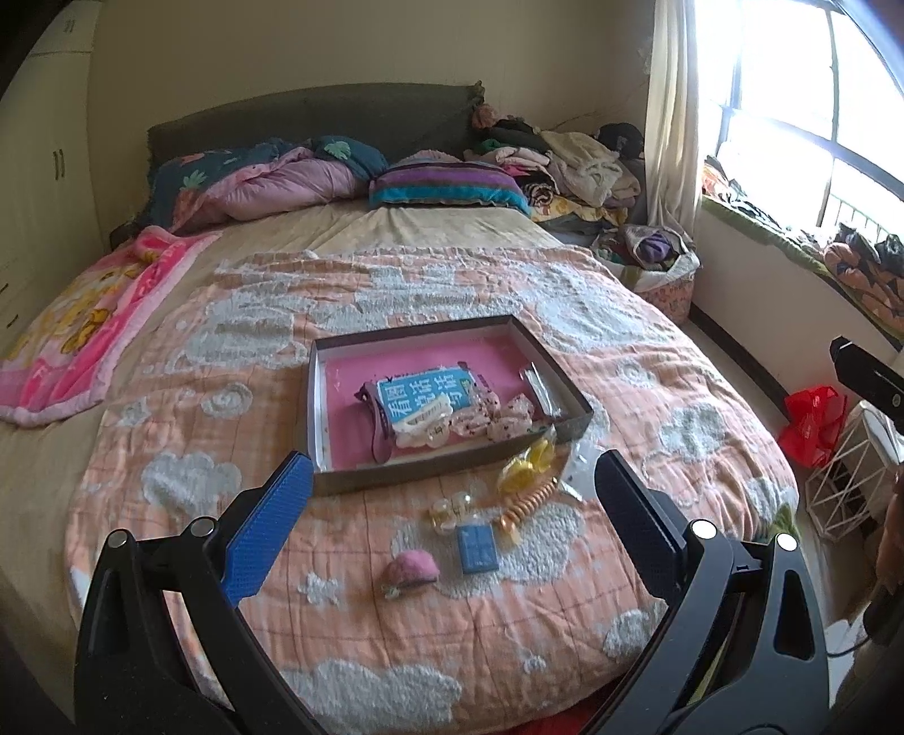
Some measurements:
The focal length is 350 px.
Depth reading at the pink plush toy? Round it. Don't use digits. twenty-four centimetres
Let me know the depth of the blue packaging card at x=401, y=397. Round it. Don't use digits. forty-two centimetres
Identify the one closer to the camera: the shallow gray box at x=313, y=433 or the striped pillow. the shallow gray box
